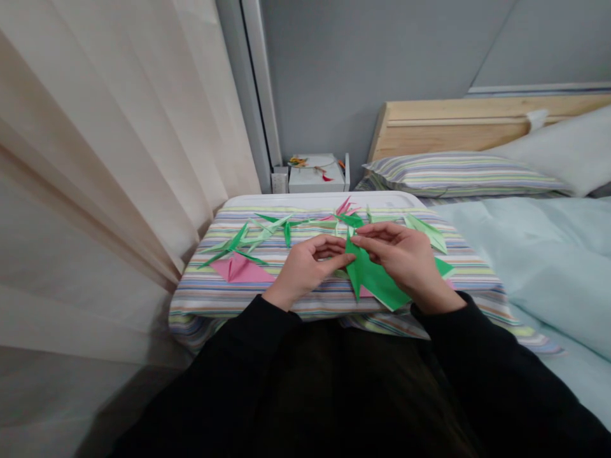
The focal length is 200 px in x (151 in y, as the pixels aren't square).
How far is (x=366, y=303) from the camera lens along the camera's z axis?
29.2cm

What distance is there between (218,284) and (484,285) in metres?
0.402

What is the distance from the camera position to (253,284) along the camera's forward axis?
30.6 cm

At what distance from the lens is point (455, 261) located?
33.6 cm

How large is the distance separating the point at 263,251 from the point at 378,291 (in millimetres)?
202

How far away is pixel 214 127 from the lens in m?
0.429

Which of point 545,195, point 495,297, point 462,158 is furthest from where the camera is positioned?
point 545,195

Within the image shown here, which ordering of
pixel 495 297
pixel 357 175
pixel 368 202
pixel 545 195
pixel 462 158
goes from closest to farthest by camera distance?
1. pixel 495 297
2. pixel 368 202
3. pixel 462 158
4. pixel 545 195
5. pixel 357 175

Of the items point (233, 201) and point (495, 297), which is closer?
point (495, 297)

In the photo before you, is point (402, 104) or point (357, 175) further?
point (357, 175)

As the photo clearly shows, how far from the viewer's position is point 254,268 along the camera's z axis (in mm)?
326

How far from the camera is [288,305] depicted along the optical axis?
248mm

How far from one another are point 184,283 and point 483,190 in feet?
3.696

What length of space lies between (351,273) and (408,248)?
0.085 metres

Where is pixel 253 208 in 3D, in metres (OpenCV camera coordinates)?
(-0.120, -0.063, 0.461)

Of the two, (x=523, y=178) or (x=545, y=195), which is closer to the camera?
(x=523, y=178)

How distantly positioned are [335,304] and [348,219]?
8.21 inches

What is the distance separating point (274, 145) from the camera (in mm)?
953

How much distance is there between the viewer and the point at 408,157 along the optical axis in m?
0.871

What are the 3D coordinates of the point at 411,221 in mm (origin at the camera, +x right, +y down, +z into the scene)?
(213, -19, 412)

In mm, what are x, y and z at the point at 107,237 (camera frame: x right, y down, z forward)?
(-226, 12, 223)

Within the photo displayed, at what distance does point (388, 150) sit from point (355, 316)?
113.4cm

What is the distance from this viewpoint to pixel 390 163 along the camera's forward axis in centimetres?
93.6
